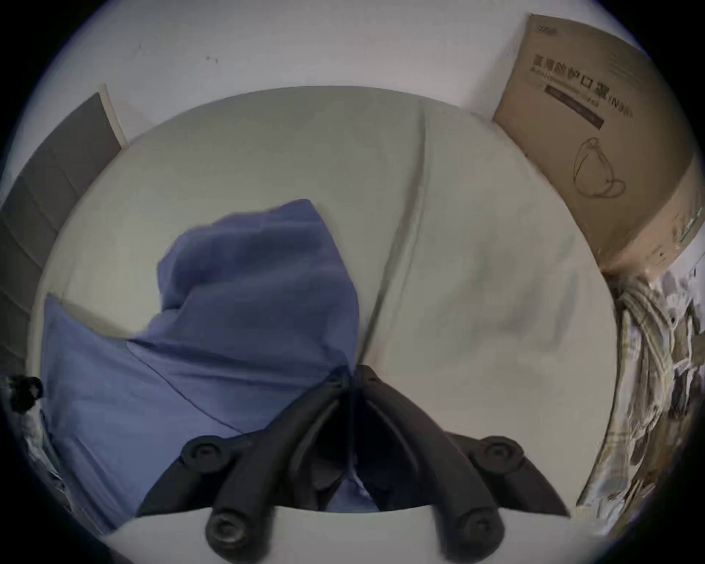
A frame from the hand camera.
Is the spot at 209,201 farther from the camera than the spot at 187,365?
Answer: yes
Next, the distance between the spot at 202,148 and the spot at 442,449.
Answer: 43.5 cm
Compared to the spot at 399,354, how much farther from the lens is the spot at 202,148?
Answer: 11.6 cm
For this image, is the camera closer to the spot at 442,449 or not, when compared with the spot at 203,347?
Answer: yes
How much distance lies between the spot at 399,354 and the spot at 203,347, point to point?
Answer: 13.0 cm
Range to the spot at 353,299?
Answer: 13.9 cm
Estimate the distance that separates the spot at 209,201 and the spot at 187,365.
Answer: 16.5 cm
